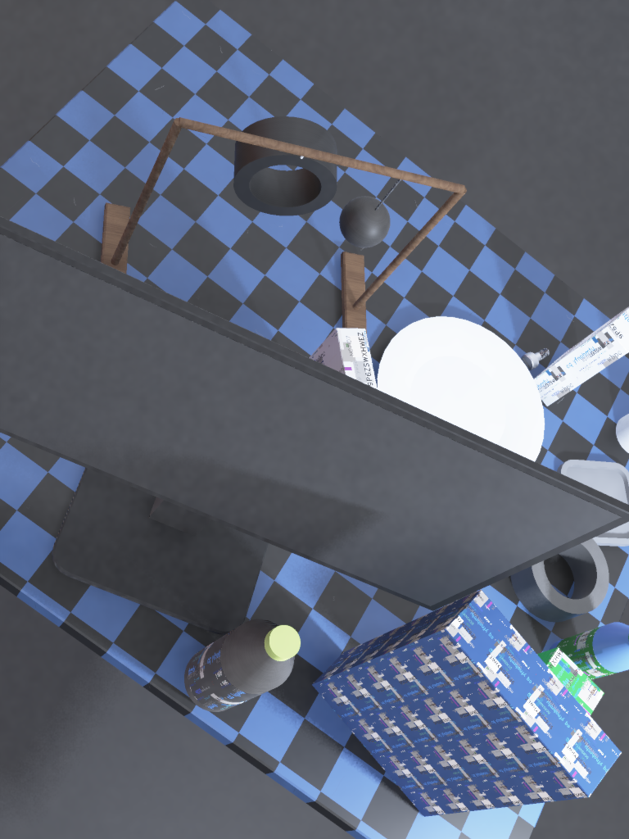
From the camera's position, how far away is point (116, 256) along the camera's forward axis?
49.95 inches

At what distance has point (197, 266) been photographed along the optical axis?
4.409 feet

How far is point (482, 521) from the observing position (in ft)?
3.156

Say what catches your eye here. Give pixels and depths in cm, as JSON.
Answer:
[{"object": "ball", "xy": [364, 222], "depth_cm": 119.3}, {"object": "bottle", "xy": [242, 664], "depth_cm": 101.4}]

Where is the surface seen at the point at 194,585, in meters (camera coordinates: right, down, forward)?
(-0.129, 0.179, 1.182)

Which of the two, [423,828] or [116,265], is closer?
[423,828]

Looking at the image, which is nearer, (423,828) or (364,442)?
(364,442)

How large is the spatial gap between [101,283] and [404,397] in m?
0.651

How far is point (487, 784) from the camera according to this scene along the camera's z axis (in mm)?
1051

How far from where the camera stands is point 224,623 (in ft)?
3.870

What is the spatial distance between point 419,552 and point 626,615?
1.515m

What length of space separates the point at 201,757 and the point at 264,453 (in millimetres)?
1157

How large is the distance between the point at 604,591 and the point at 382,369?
38.3 centimetres

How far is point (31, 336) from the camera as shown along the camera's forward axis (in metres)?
0.886

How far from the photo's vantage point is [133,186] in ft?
4.432

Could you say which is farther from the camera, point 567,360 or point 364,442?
point 567,360

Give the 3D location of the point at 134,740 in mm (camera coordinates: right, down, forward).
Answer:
(-314, 561, 1919)

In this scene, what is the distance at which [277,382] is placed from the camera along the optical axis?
0.847 meters
